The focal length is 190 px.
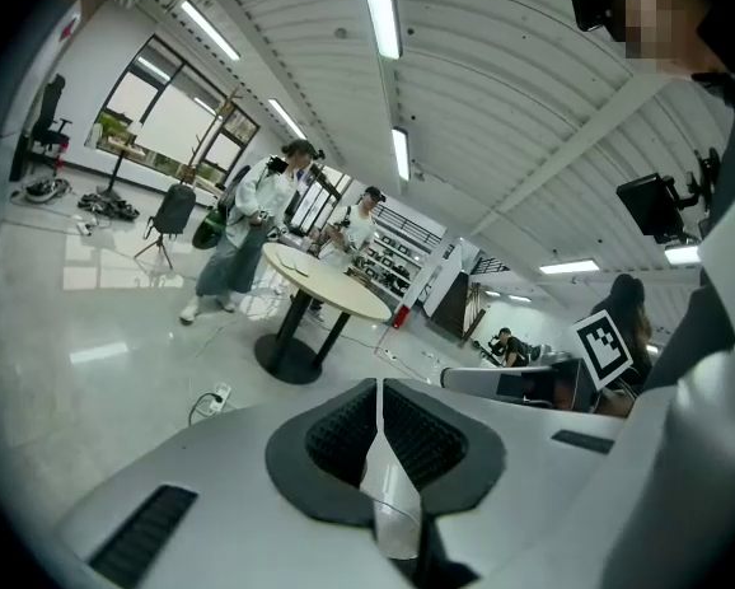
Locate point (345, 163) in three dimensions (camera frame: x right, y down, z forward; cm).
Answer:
(-64.8, -354.8, 459.1)

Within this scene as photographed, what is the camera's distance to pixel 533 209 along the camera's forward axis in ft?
6.790

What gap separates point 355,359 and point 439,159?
3098 mm

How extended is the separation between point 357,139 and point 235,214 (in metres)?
3.177

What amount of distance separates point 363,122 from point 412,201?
2.285m

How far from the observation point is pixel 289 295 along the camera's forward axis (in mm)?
2561

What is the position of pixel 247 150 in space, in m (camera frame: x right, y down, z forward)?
(-3.245, -3.738, 3.920)

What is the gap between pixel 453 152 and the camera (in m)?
2.129

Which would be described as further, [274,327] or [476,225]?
[476,225]

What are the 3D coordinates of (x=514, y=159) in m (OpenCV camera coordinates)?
(1.671, -1.549, 1.563)

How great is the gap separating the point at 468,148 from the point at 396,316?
3.237 meters

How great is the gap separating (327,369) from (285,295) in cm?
130.7

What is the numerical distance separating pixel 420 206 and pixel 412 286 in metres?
2.041

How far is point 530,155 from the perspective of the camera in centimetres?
135.0

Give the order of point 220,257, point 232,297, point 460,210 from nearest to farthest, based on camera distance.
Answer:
point 220,257 < point 232,297 < point 460,210

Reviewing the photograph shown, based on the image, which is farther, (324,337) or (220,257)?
(324,337)

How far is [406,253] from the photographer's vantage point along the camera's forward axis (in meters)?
4.144

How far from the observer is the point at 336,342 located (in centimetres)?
216.2

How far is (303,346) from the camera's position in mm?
1738

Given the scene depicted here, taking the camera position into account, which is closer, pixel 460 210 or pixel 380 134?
pixel 380 134

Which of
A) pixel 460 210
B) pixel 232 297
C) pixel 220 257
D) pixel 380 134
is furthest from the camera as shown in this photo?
pixel 460 210

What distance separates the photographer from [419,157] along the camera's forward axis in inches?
107.22

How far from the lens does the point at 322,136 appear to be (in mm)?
3470
